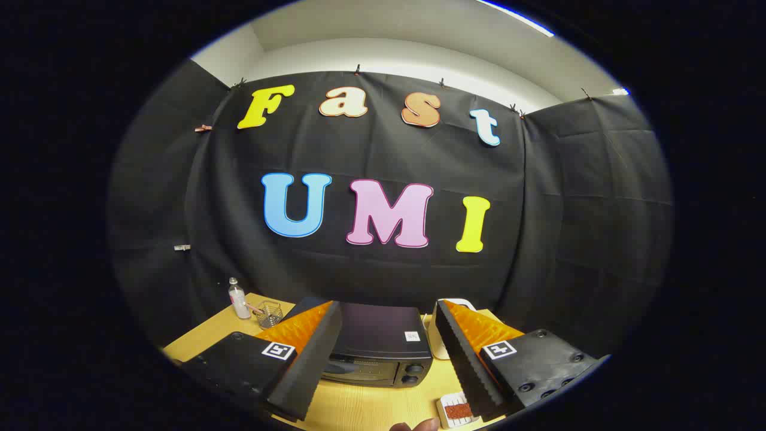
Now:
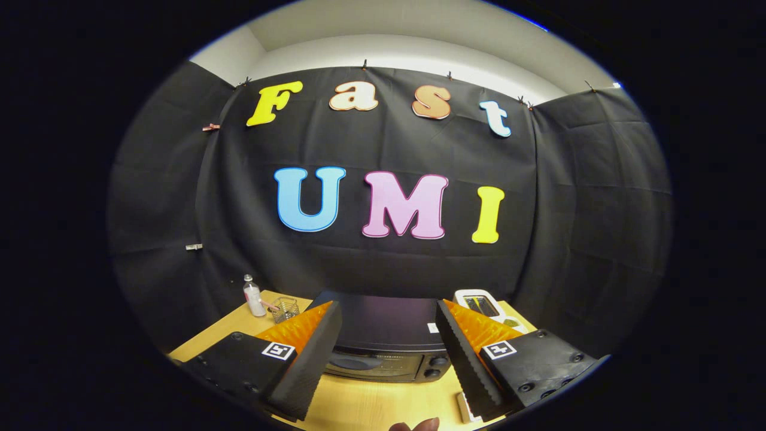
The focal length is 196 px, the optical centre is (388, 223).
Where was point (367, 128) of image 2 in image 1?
[355, 135]
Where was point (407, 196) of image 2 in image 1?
[391, 205]
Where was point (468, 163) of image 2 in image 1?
[455, 172]
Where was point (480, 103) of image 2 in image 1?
[470, 112]
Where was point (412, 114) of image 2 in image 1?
[400, 122]
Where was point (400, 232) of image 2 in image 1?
[383, 240]
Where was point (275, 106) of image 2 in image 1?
[266, 110]
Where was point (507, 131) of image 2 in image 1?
[496, 140]
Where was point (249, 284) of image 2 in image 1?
[234, 286]
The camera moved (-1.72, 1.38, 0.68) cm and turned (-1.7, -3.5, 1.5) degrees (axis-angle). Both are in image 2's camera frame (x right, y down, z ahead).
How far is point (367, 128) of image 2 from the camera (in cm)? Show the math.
In image 1: (355, 135)
Lens distortion: too large to triangulate
Estimated depth ≈ 75.4 cm
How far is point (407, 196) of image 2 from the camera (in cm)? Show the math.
In image 1: (391, 205)
Lens distortion: small
Corrected for the turn = (391, 205) rotated by (1.7, 3.5, -1.5) degrees = (402, 199)
Disparity in x = 402 - 407 = -5 px, too small to triangulate
Estimated depth ≈ 78.7 cm
